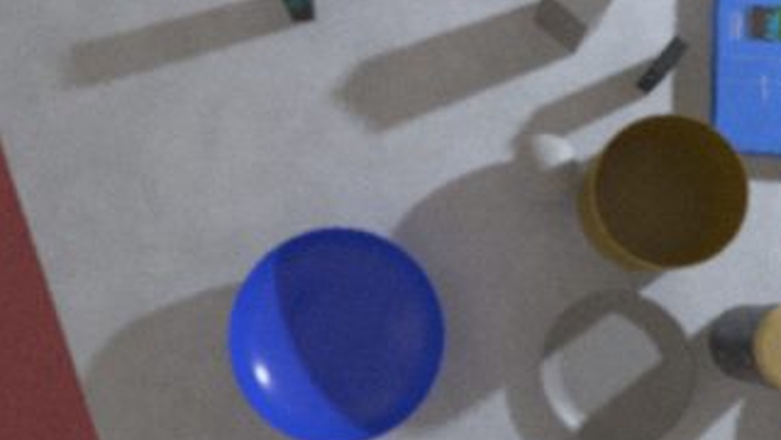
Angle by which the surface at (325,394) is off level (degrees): 25 degrees
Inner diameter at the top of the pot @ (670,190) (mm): 121 millimetres
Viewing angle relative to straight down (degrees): 7 degrees
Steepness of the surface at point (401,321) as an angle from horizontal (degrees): 25 degrees
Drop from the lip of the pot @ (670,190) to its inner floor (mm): 87 millimetres
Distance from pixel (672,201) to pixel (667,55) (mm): 129 millimetres
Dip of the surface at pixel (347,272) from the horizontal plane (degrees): 25 degrees
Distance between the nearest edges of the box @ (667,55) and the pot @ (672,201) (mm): 37 millimetres
